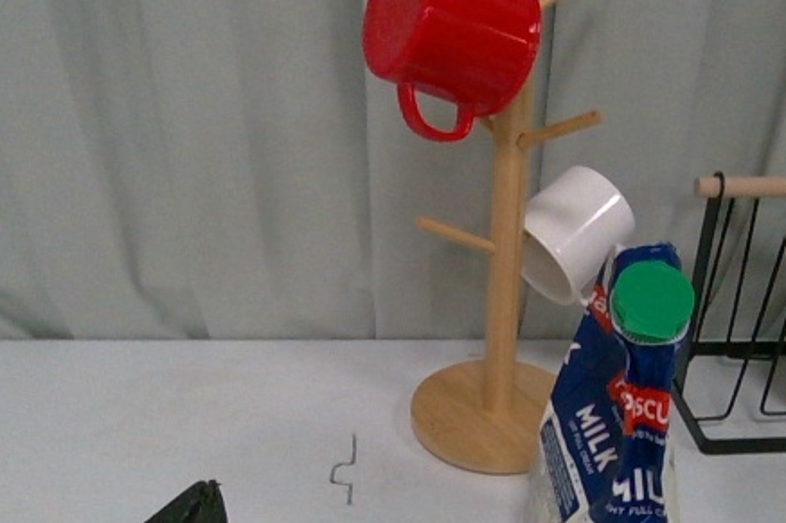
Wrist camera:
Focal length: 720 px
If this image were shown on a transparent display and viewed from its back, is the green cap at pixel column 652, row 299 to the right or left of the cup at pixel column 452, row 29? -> Left.
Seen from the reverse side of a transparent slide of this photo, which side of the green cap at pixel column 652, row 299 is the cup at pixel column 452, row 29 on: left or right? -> Right.
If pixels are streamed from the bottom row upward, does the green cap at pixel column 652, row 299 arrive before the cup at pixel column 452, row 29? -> Yes.
